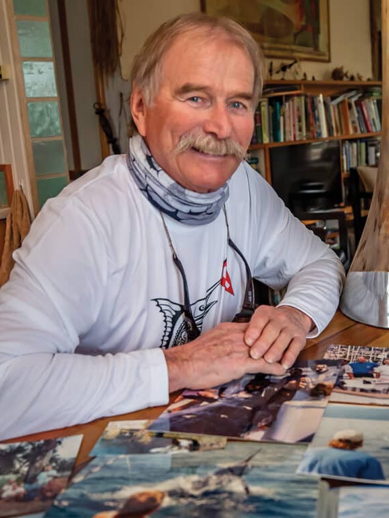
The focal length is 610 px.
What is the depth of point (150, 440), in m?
0.706
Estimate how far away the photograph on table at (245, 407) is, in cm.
78.8
